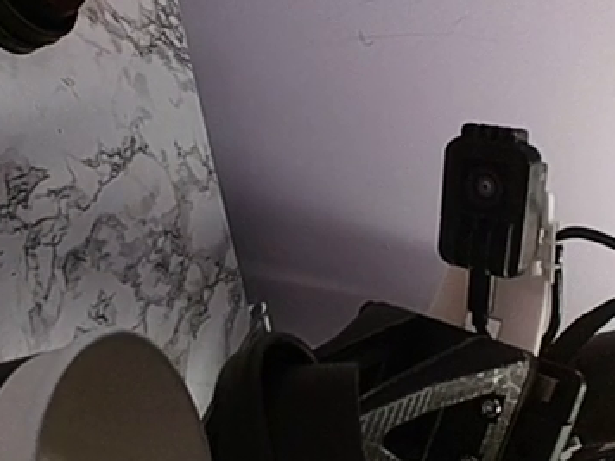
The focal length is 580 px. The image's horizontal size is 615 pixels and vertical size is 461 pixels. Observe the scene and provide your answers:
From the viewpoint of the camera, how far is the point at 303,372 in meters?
0.110

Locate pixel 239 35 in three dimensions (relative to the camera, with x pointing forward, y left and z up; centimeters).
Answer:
(61.8, 7.5, 21.6)

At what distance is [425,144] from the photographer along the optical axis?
2.054ft

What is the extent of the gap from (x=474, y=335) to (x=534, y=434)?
4.4 cm

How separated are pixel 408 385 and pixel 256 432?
0.268ft

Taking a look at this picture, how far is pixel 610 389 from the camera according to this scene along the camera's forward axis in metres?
0.231

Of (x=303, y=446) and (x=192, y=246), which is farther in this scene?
(x=192, y=246)

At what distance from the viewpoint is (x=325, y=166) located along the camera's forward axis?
0.643 metres

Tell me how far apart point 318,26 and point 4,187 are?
43.8 cm

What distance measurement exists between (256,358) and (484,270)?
122mm

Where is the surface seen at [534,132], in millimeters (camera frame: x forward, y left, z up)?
(608, -251, 110)

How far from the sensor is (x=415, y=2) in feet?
1.938

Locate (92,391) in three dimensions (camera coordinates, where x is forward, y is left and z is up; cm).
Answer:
(11.7, 4.7, -3.4)

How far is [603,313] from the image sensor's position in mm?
245

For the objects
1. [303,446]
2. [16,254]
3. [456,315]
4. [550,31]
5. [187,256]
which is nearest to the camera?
[303,446]

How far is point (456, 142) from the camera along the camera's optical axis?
20.7 centimetres

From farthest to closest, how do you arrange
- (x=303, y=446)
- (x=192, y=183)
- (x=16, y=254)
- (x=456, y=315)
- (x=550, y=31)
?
(x=550, y=31), (x=192, y=183), (x=16, y=254), (x=456, y=315), (x=303, y=446)

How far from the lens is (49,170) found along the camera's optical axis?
0.292 metres

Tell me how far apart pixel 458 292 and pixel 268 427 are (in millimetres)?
148

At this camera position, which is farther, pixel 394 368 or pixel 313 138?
pixel 313 138

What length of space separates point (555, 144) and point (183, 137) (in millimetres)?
399

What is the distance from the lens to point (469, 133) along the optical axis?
8.00 inches

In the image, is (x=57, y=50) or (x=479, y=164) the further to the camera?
(x=57, y=50)
